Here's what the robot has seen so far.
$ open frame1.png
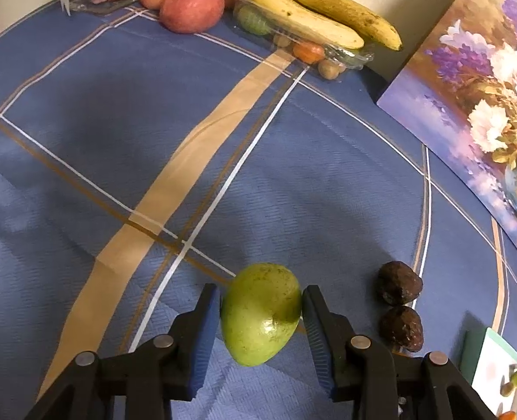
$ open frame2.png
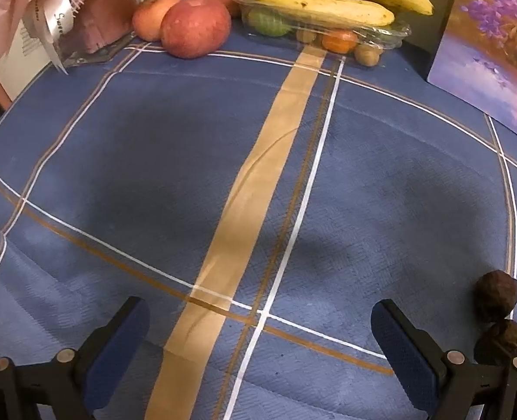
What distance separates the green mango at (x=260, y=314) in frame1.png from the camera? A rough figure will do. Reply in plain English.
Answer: Roughly 4 in.
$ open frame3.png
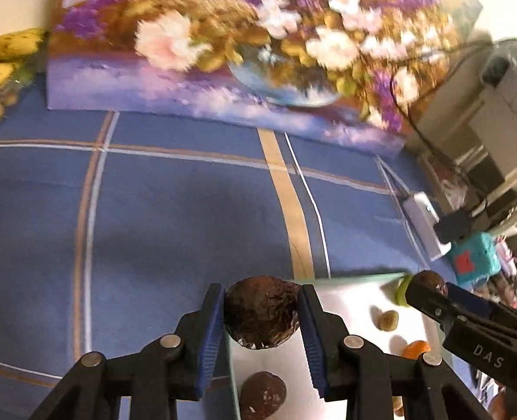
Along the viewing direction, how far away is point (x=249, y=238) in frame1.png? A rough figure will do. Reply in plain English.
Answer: The depth is 7 in.
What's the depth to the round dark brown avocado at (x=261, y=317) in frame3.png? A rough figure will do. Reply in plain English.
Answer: It's about 4 in away.
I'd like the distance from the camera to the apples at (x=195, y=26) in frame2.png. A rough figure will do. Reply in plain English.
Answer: About 8 in.
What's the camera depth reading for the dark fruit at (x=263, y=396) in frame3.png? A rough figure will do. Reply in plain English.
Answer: Looks like 6 in.
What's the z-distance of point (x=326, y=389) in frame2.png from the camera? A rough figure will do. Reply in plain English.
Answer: Maybe 5 in.
